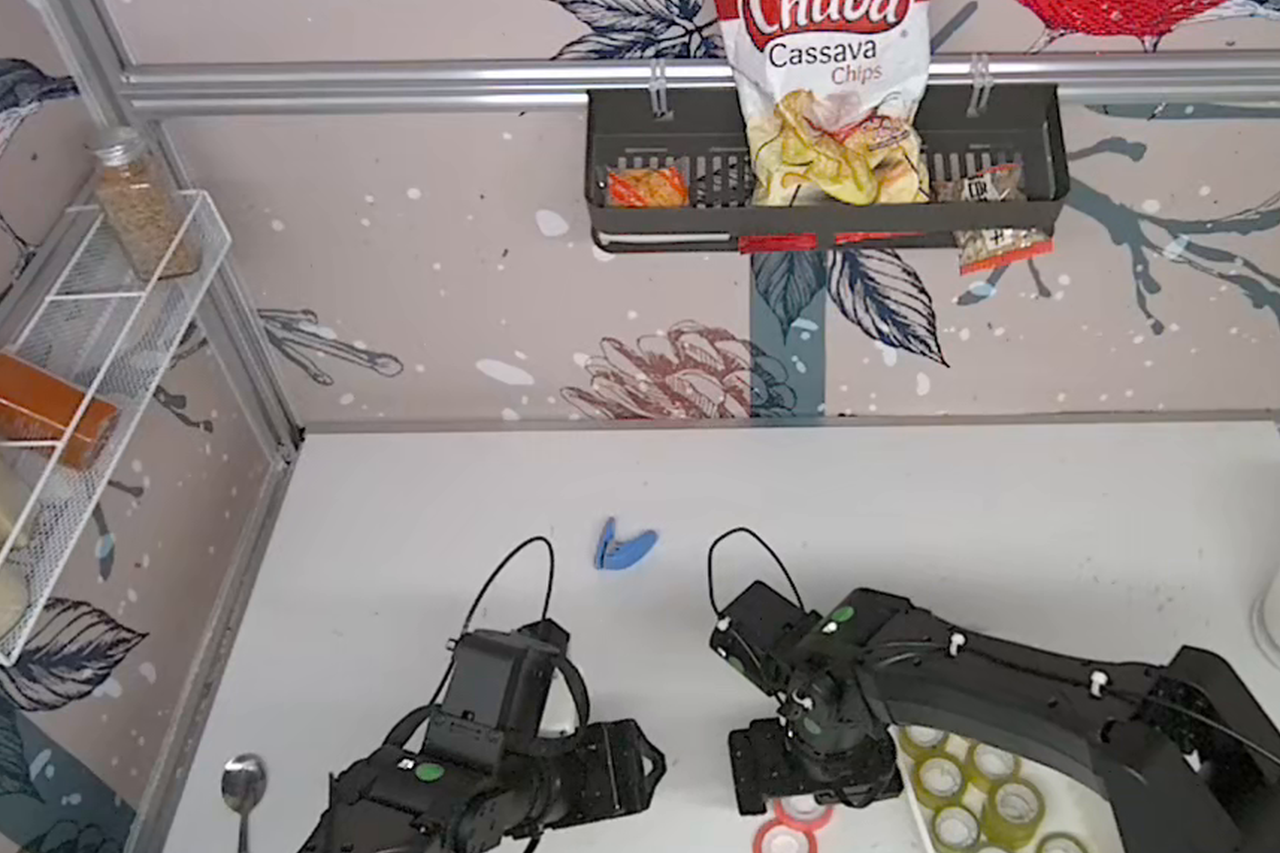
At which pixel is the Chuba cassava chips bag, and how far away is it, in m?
(823, 0), 0.815 m
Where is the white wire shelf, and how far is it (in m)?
(139, 259), 0.882 m
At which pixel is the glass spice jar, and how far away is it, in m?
(153, 224), 0.867 m
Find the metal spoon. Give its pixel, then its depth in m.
(245, 777), 0.933 m
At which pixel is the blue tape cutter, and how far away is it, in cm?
(614, 553), 109.4 cm
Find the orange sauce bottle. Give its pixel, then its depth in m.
(0, 395), 0.723 m
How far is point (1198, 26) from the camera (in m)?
0.94
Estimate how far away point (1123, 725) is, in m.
0.55
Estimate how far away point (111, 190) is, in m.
0.85
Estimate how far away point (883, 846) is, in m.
0.91
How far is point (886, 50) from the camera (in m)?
0.84
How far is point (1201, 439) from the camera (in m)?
1.23
